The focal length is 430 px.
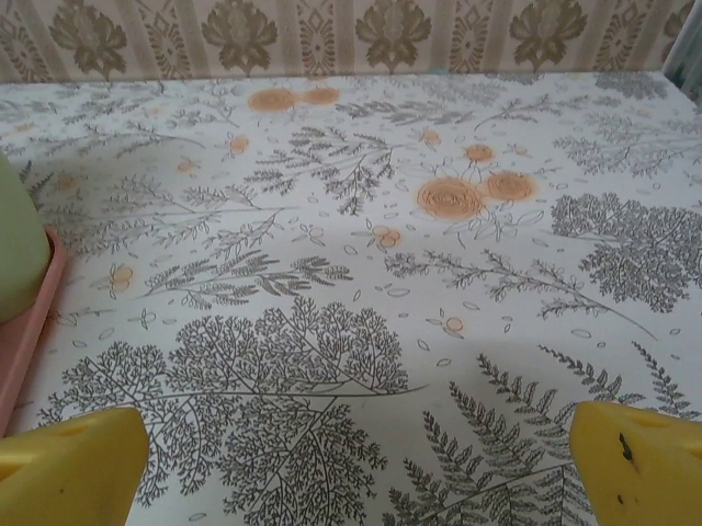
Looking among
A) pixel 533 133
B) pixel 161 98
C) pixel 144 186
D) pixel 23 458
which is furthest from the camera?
pixel 161 98

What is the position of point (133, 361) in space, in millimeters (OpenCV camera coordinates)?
(-101, 45, 193)

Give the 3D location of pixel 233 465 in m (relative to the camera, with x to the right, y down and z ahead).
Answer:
(-0.046, 0.078, 0.163)

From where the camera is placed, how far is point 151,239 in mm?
246

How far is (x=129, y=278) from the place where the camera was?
226 mm

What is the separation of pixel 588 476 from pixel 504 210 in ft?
0.619

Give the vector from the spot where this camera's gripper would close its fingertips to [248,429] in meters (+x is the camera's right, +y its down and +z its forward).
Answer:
(-0.044, 0.032, 0.079)

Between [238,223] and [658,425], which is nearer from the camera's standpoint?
[658,425]

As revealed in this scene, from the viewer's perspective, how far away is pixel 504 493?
154 millimetres

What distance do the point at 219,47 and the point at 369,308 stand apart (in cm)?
32.5

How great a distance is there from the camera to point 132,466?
8.8 cm

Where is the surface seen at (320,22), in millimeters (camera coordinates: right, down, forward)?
(-30, -218, 386)

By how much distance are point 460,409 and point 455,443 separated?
0.047 ft

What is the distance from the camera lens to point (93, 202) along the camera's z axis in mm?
269

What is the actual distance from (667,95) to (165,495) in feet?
1.442

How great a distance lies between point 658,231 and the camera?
0.243m

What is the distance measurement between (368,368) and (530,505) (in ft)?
0.260

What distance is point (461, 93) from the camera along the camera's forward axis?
0.354m

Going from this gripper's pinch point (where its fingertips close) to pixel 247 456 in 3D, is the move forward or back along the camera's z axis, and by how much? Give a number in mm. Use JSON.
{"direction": "forward", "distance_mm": 72}

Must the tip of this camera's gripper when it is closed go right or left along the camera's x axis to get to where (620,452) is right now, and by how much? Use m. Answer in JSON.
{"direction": "right", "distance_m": 0.048}

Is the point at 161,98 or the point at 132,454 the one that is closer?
the point at 132,454

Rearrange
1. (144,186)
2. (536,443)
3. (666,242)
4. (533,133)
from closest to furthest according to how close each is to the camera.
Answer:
(536,443), (666,242), (144,186), (533,133)

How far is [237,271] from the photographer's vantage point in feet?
0.750

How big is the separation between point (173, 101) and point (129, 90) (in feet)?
0.164

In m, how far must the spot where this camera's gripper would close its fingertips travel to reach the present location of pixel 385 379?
0.094

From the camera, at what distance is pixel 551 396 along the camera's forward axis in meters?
0.179

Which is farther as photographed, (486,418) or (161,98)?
(161,98)
